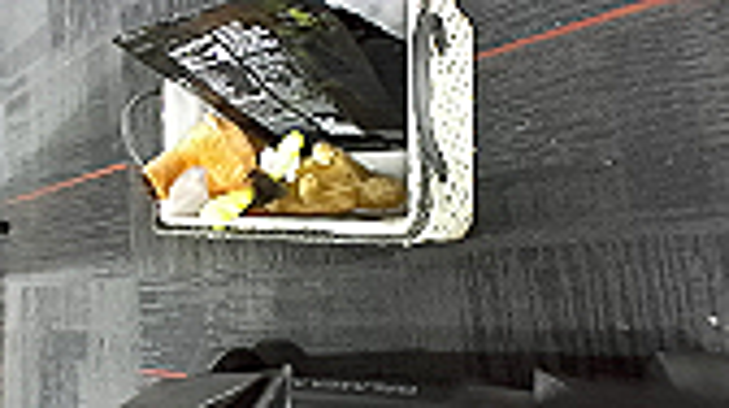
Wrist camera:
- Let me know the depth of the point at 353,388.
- The distance between the lens and the point at 353,388 is 0.372 m.
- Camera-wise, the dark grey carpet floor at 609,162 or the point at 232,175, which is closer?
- Comparing the dark grey carpet floor at 609,162 and the point at 232,175, the smaller distance from the camera belongs to the dark grey carpet floor at 609,162.
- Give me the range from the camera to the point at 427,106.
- The image puts the point at 427,106 at a depth of 0.312 m.
